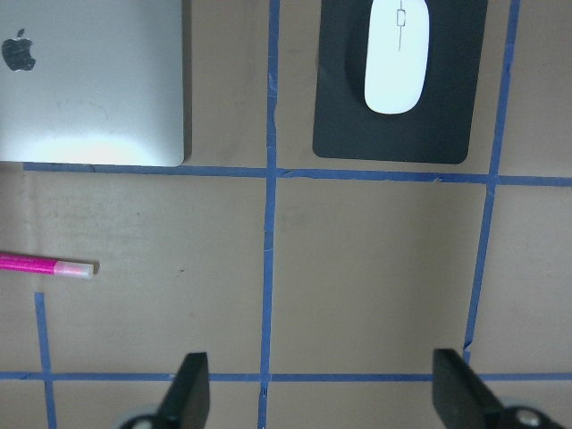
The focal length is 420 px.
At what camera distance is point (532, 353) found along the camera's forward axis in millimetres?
501

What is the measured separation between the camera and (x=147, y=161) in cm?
41.8

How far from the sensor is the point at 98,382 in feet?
1.569

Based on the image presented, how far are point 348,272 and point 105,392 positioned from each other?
1.032 feet

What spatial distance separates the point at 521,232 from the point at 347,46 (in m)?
0.281

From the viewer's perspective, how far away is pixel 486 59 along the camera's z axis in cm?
42.2

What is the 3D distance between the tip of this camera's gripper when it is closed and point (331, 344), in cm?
33.9

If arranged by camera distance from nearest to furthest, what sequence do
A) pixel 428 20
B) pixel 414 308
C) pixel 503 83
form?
pixel 428 20, pixel 503 83, pixel 414 308

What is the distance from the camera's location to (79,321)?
18.13 inches

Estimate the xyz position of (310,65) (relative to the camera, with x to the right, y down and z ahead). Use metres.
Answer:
(0.023, -0.148, 0.414)

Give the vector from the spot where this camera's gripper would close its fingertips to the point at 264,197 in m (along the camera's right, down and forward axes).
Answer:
(-0.036, -0.075, 0.280)

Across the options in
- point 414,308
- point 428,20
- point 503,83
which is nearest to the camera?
point 428,20

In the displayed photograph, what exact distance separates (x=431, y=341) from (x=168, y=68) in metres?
0.416

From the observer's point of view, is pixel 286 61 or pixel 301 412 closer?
pixel 286 61

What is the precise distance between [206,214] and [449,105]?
0.278 metres

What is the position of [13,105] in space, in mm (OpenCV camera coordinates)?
(-264, -105, 398)

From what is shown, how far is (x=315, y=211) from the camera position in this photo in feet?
1.466

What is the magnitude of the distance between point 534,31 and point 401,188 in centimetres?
20.4

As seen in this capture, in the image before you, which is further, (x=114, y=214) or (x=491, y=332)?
(x=491, y=332)

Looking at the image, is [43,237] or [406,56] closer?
[406,56]

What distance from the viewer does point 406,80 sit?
406 millimetres

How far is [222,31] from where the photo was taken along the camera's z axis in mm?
402

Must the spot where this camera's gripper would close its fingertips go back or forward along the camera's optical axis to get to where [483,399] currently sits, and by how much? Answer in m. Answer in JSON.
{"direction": "back", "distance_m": 0.047}

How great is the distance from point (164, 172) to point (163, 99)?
73 millimetres

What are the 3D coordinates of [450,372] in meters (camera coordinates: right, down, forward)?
(0.051, 0.050, 0.131)

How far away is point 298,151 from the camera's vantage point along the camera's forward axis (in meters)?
0.432

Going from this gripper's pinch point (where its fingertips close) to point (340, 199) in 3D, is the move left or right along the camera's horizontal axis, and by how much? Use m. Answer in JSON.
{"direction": "right", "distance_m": 0.045}
